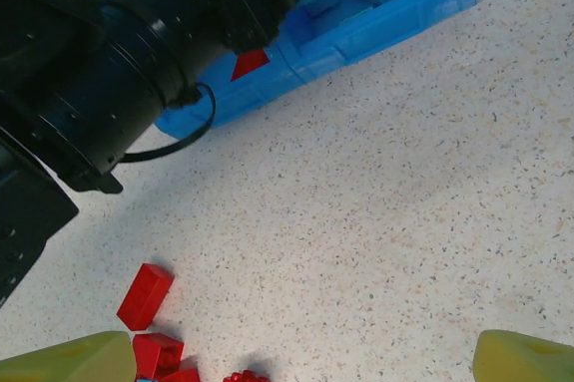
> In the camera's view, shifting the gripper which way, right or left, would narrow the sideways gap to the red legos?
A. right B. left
B. left
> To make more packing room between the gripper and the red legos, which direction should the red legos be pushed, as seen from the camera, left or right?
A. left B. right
A. left
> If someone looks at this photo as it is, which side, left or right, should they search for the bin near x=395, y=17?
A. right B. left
A. right
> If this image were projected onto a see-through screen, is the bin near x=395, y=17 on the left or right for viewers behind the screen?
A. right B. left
B. left
